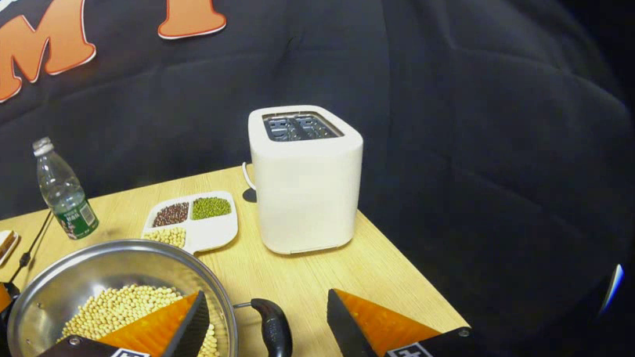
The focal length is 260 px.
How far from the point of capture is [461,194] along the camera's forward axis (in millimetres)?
579

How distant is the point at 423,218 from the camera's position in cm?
69.5

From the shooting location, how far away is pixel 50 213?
0.337 metres

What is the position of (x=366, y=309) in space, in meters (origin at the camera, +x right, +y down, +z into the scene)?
(0.029, 0.075, 0.111)

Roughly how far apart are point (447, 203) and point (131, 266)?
699 millimetres

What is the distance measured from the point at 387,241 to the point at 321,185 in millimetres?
147

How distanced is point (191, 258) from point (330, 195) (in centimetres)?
15.7

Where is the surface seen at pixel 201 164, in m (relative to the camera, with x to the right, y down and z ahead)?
(-0.298, -0.043, 0.601)

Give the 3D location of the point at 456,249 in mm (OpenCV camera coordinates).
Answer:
(403, 213, 607)

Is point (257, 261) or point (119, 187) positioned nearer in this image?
point (257, 261)

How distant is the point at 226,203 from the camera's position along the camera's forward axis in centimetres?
39.5

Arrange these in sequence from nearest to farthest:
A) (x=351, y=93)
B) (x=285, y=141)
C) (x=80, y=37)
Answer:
1. (x=285, y=141)
2. (x=80, y=37)
3. (x=351, y=93)

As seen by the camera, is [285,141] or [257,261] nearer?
[285,141]

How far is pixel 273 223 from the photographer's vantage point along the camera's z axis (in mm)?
273

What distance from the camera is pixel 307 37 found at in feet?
1.869

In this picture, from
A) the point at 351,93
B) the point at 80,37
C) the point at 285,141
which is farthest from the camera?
the point at 351,93

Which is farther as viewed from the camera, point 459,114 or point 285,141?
point 459,114

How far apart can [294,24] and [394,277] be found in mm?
659

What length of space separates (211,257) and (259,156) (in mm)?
173

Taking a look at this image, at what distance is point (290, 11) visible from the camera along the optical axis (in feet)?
1.714

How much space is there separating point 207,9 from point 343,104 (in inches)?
18.40

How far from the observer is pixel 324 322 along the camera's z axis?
0.693ft

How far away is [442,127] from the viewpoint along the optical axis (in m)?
0.582
